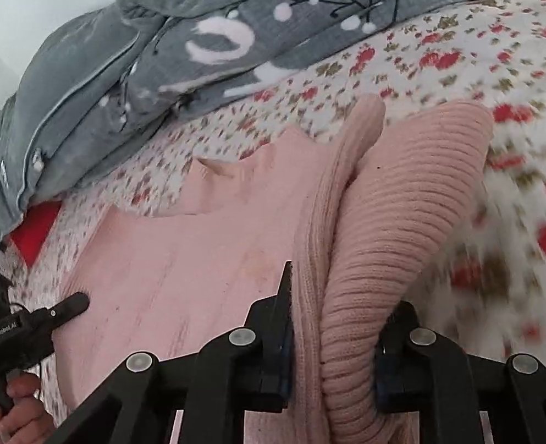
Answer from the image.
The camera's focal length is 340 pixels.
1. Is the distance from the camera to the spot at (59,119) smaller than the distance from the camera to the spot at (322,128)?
no
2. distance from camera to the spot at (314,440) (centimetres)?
8.2 centimeters
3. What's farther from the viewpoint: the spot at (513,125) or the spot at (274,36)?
the spot at (274,36)
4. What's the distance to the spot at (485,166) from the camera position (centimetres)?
16.4 centimeters
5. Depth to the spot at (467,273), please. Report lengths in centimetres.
14.4 centimeters
